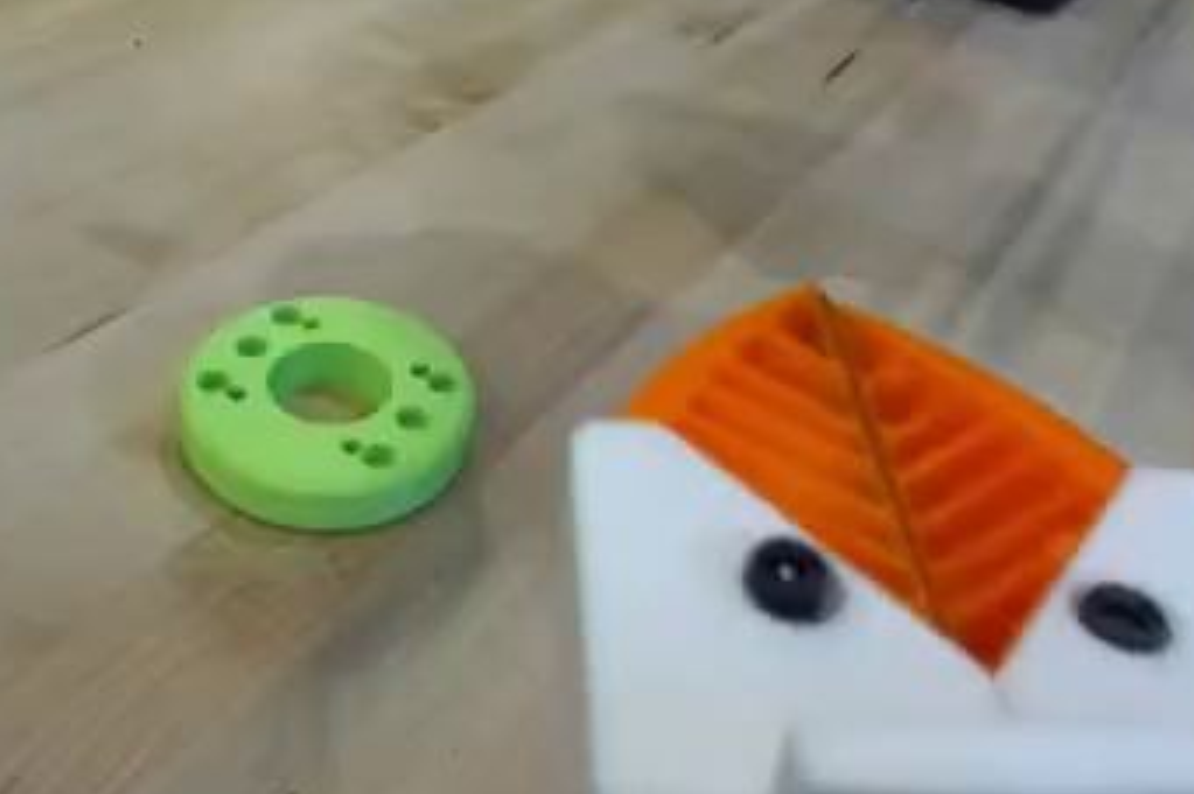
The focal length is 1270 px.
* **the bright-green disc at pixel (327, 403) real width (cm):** 8.6
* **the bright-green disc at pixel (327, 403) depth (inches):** 15.9
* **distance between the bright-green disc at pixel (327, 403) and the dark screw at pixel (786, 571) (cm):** 30.3
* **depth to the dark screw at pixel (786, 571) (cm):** 11.2
